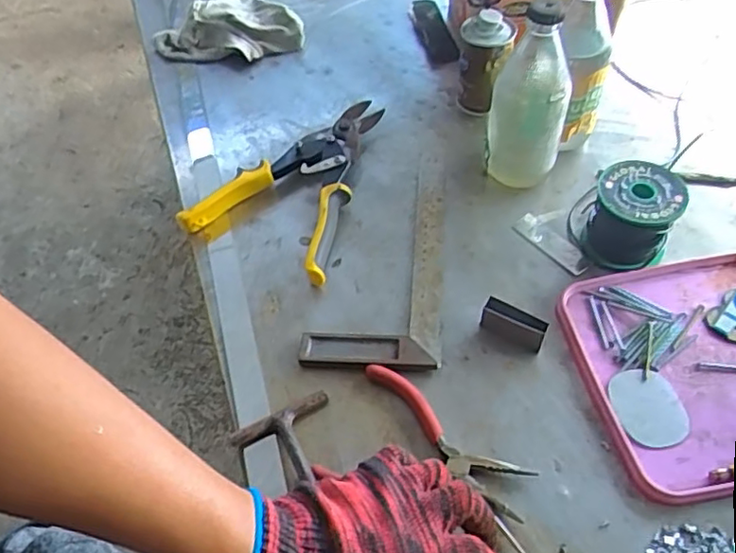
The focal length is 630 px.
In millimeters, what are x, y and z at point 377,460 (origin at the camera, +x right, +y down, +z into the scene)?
(7, 122, 418)

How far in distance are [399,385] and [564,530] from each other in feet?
0.498

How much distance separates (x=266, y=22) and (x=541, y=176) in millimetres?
406

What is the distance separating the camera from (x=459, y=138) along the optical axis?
0.665 meters

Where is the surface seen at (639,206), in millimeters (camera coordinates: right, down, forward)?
(221, -56, 511)

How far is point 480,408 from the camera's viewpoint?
0.481 metres

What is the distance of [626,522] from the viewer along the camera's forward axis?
42.4 cm

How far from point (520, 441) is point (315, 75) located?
48.8 cm

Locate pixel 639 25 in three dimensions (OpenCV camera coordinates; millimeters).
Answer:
(304, -282, 706)

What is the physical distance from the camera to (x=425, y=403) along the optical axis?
47.6 cm

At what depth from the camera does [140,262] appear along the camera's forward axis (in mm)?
1580

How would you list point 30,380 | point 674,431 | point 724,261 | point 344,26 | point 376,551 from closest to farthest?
point 30,380 < point 376,551 < point 674,431 < point 724,261 < point 344,26

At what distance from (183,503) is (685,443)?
13.69 inches

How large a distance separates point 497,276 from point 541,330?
0.079 metres

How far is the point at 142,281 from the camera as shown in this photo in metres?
1.548

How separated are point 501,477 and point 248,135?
0.443 meters

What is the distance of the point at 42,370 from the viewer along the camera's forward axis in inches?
11.62

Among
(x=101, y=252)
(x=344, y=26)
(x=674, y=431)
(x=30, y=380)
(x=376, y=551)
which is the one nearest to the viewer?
(x=30, y=380)

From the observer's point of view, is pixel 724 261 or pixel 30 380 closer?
pixel 30 380

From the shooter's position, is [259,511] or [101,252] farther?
[101,252]

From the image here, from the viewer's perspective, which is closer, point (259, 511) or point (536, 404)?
point (259, 511)

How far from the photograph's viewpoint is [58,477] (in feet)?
0.980

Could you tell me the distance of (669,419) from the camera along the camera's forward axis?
18.26 inches
